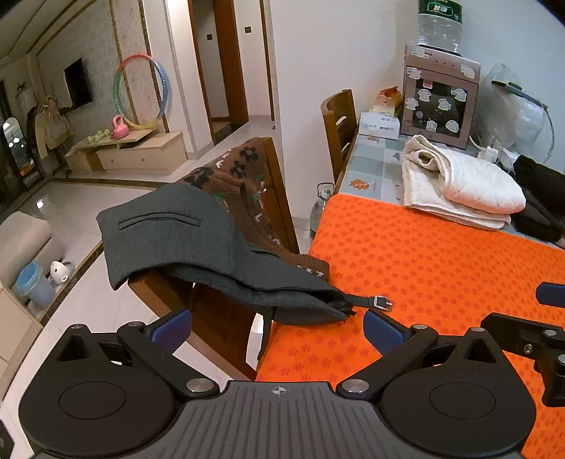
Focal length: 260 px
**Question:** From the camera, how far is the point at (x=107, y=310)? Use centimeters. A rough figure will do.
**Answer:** around 127 centimeters

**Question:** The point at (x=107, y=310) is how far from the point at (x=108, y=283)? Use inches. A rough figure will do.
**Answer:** around 8 inches

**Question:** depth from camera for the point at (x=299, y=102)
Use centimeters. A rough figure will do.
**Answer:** around 110 centimeters

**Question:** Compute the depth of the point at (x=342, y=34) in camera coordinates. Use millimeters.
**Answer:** around 804 millimeters

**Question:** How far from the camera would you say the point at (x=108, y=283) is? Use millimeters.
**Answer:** around 1411 millimeters

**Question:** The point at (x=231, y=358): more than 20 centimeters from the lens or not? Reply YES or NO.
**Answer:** YES

